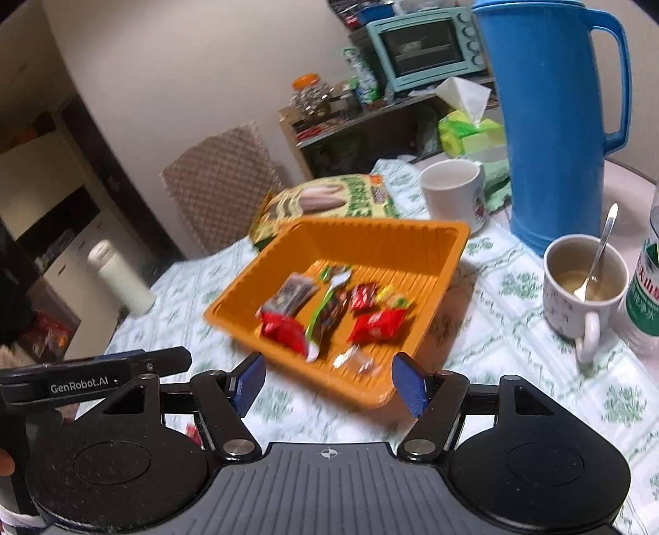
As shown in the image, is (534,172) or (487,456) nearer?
(487,456)

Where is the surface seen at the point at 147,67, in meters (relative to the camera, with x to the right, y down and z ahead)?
(-0.793, -0.951, 0.928)

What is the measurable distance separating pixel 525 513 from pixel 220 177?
4.059ft

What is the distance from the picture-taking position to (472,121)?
0.45 m

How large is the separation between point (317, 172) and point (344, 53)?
0.54 meters

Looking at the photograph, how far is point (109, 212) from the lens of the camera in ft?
8.33

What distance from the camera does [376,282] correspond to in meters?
0.39

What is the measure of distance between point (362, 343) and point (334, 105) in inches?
36.01

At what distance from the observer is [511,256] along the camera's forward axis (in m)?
0.32

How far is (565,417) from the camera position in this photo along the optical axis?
0.06 metres

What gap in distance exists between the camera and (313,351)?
1.049 ft

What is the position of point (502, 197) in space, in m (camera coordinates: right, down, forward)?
(0.259, -0.129, 0.395)

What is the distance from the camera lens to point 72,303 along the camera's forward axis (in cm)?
174.9

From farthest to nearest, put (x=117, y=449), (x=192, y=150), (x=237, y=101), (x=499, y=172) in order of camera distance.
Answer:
(x=237, y=101) > (x=192, y=150) > (x=499, y=172) > (x=117, y=449)

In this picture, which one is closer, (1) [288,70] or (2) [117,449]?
(2) [117,449]

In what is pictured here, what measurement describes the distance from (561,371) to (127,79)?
164.4 cm

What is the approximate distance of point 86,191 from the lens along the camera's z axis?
90.37 inches

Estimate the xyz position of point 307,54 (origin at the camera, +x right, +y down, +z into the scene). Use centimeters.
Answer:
(-8.8, -98.6, 105.3)

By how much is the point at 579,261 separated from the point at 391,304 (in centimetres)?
21.1

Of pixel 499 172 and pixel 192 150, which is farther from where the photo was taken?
pixel 192 150

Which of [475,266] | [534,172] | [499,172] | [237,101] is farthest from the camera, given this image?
[237,101]

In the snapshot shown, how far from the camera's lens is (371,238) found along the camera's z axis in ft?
1.27

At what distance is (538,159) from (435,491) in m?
0.33
